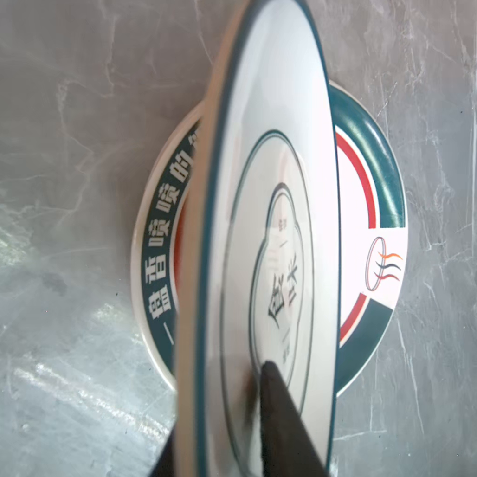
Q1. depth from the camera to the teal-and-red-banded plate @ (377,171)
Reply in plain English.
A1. From the viewpoint of this photo, the teal-and-red-banded plate @ (377,171) is 204 millimeters away.

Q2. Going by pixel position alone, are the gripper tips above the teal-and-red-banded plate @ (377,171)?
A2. No.

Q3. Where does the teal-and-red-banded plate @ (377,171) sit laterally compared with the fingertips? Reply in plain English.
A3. The horizontal offset in the image from the tool tip to the teal-and-red-banded plate @ (377,171) is 94 millimeters right.

